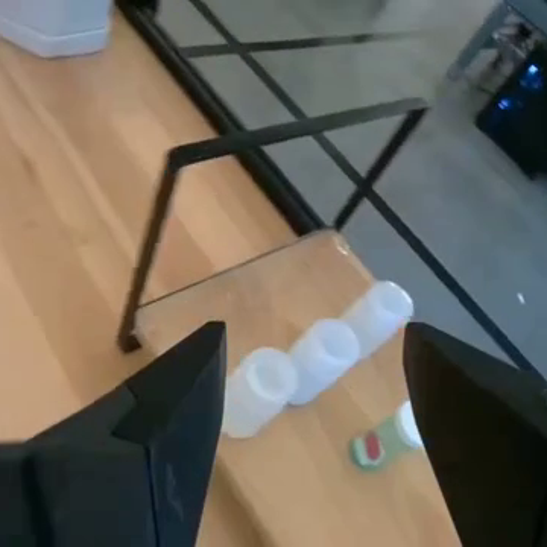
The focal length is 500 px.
**Question:** find the forward offset of the bottle @ (322, 351) from the fingertips along the approach axis
(in centimetres) Tell me briefly.
**Answer:** 15.0 cm from the fingertips.

**Question:** left or right to line up w/ the bottle @ (322, 351)? Tell me briefly.
**Answer:** Right, I think.

